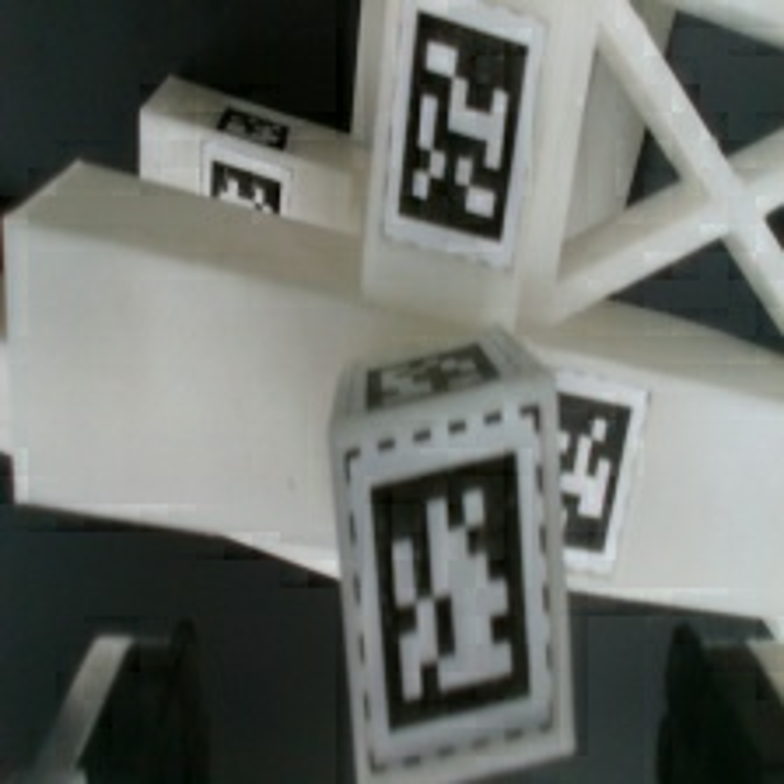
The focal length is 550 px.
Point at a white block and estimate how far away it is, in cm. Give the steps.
Pixel: (446, 463)
Edge pixels: (342, 564), (562, 552)
Size in the image = sqrt((562 - 342)^2 + (564 - 552)^2) = 220 px
True size: about 2.9 cm
Depth = focal length * true size / size in the image = 550 * 2.9 / 220 = 7.2 cm
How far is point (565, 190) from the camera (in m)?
0.109
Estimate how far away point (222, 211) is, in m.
0.117
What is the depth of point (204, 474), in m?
0.105
